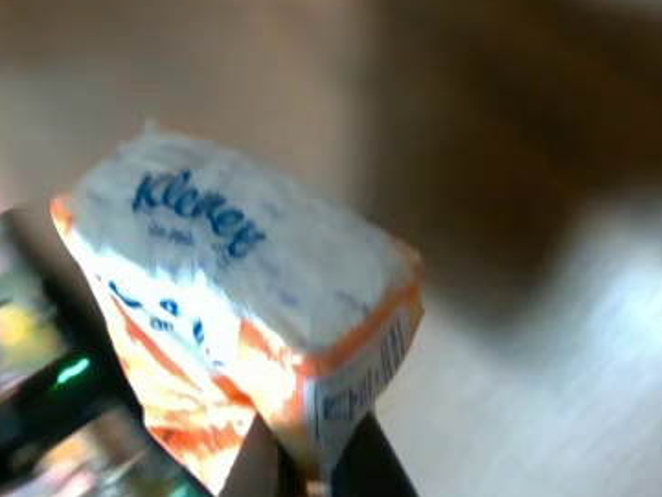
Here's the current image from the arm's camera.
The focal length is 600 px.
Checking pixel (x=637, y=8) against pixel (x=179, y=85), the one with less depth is pixel (x=637, y=8).
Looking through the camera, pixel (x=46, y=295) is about 52.5 centimetres away.
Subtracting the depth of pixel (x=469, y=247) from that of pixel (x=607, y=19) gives -4.0 centimetres.
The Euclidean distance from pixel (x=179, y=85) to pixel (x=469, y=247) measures 9.7 centimetres.
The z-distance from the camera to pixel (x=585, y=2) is 7.4 centimetres.
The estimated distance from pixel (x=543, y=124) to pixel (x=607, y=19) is 1.8 centimetres.
